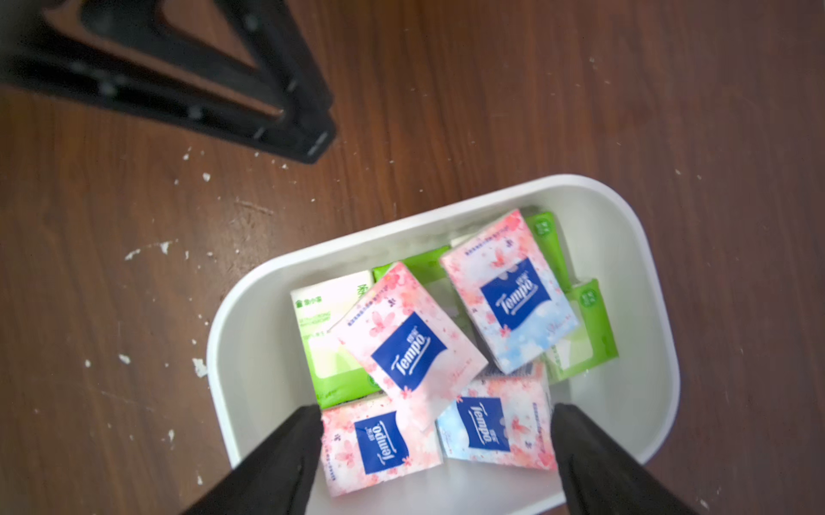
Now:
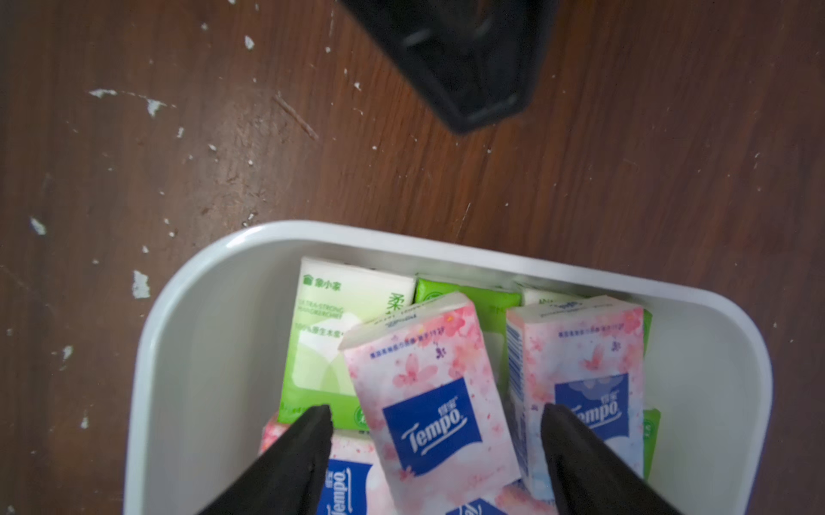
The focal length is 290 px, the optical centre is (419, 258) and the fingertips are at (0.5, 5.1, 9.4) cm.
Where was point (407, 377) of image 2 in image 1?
[377, 327]
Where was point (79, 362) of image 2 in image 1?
[181, 438]
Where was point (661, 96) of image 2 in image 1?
[497, 59]
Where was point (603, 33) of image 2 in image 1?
[433, 42]
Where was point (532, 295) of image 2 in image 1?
[456, 241]
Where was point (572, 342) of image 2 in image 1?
[477, 254]
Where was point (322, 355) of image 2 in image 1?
[329, 349]
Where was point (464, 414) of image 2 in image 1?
[426, 335]
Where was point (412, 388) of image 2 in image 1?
[384, 333]
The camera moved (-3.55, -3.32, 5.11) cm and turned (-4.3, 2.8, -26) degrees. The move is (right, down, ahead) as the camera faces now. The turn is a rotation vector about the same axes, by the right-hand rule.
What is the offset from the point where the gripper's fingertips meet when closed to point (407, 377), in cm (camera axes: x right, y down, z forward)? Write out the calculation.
In image 1: (377, 327)
Lens distortion: small
With the camera's turn undone = (377, 327) rotated by (4.3, -2.8, 26) degrees = (342, 277)
Shift in y = 277 - 377 = -100 px
Pixels from centre = 277 - 258 = 19 px
Depth = (focal length * move down - pixels from centre * move ahead) / shift = (290 * (-3.32) - 19 * 5.11) / (-100) = (-962.8 - 97.09) / (-100) = -1059.89 / (-100) = 10.6 cm
Right of the camera: about -0.4 cm
Down from the camera: about 4.0 cm
Offset = (right, down, depth) - fingertips = (-0.4, 4.0, 10.6) - (0.5, 5.1, 9.4) = (-0.9, -1.1, 1.2) cm
Is that point where the fingertips would close? maybe
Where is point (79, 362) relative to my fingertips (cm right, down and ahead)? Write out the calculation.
In image 1: (181, 438)
Lens distortion: small, but non-square pixels can throw off triangulation
Depth: about 14.3 cm
Right of the camera: about -16.9 cm
Down from the camera: about 4.8 cm
Offset = (right, down, depth) - fingertips = (-16.9, 4.8, 14.3) - (0.5, 5.1, 9.4) = (-17.4, -0.3, 4.9) cm
Is that point where the fingertips would close? no
